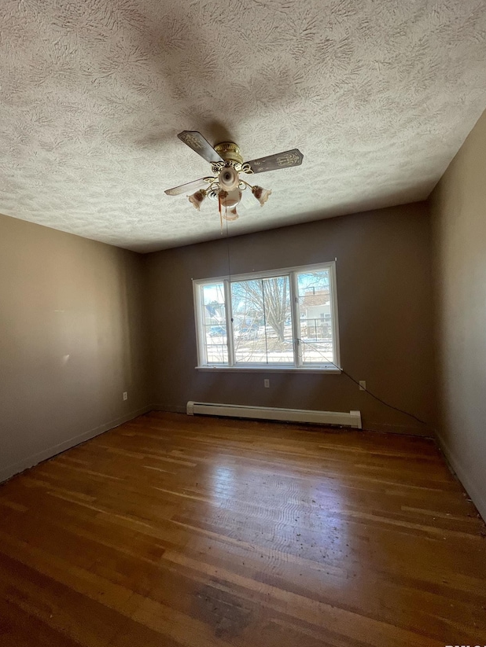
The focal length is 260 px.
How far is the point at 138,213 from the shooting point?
2.78m

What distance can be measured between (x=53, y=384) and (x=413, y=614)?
3.49m

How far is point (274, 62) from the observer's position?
3.95ft

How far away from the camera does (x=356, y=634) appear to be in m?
1.12

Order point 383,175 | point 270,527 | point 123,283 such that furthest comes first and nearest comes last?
point 123,283, point 383,175, point 270,527

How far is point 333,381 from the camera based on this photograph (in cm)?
327

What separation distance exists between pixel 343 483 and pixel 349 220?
2782mm

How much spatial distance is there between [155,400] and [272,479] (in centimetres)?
269

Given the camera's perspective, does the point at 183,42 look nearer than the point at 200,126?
Yes

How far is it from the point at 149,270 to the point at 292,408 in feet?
10.1

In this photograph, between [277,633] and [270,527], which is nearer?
[277,633]

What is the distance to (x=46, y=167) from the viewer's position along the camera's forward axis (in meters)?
1.88

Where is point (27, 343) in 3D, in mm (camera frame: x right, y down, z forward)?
(-2247, 208, 2757)

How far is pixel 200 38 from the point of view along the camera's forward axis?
1.09 metres

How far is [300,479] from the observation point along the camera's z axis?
2.24 m

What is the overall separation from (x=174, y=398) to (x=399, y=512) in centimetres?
324

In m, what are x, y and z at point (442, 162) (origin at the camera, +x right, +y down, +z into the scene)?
(1.57, -1.27, 2.10)

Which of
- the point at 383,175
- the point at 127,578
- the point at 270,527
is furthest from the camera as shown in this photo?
the point at 383,175

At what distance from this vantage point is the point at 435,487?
2.02 meters

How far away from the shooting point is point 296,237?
341cm

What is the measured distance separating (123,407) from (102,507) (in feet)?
6.36

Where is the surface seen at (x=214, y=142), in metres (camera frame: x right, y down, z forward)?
(-0.19, -1.18, 1.74)

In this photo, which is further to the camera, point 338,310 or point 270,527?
point 338,310
